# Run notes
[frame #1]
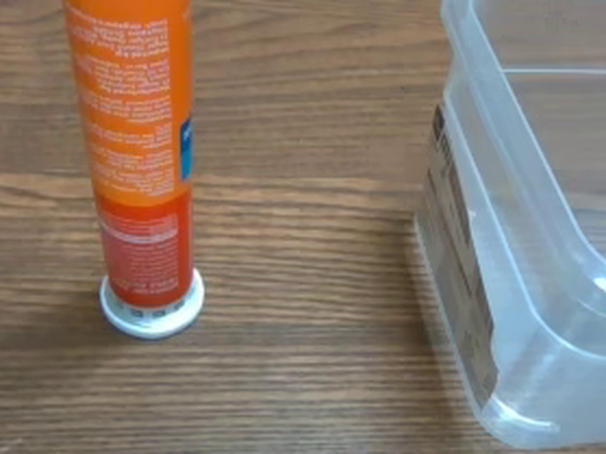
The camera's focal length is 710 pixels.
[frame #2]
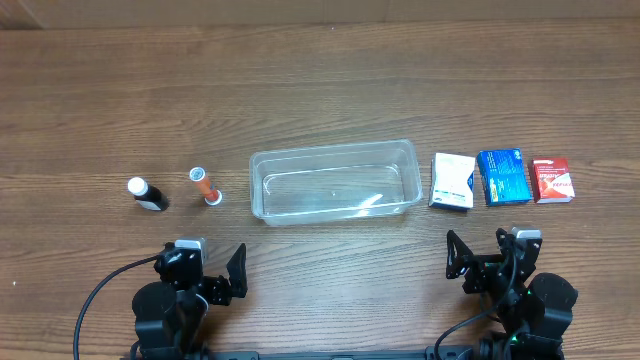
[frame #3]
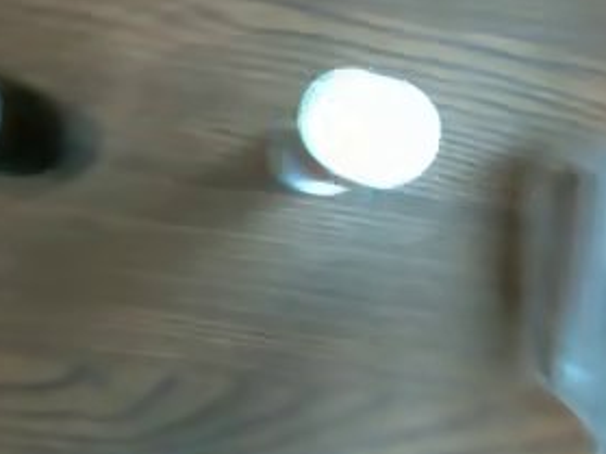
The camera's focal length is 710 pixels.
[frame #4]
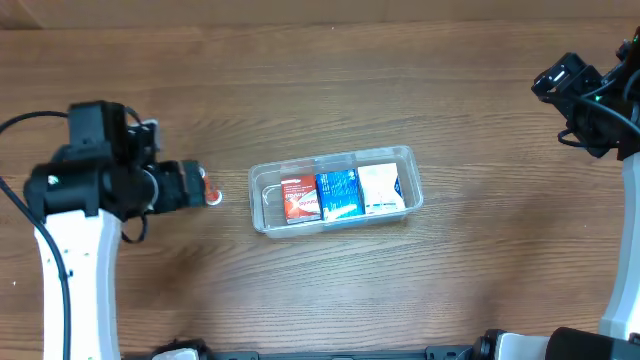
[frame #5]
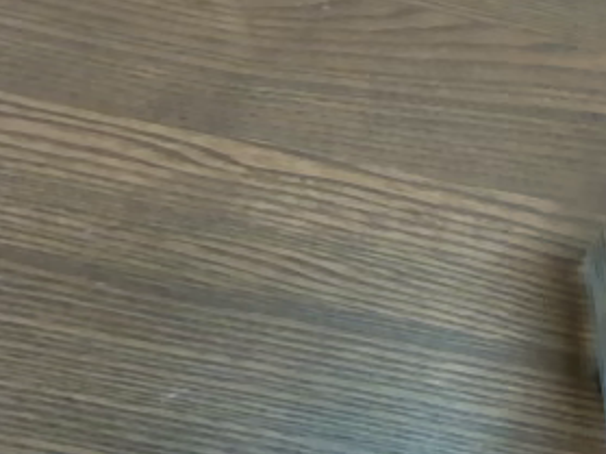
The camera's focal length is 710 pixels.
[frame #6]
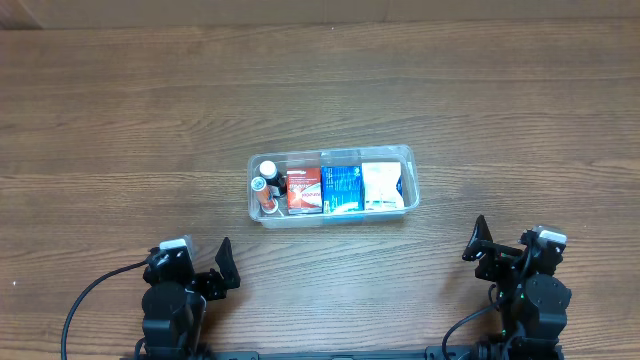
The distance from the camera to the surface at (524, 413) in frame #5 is 22 centimetres.
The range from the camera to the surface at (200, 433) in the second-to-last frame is 21 centimetres.
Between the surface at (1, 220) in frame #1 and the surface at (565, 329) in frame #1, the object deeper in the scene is the surface at (1, 220) in frame #1.
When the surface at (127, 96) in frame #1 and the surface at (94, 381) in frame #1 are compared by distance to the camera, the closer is the surface at (127, 96) in frame #1.
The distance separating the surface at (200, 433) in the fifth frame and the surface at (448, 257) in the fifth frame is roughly 11 centimetres.
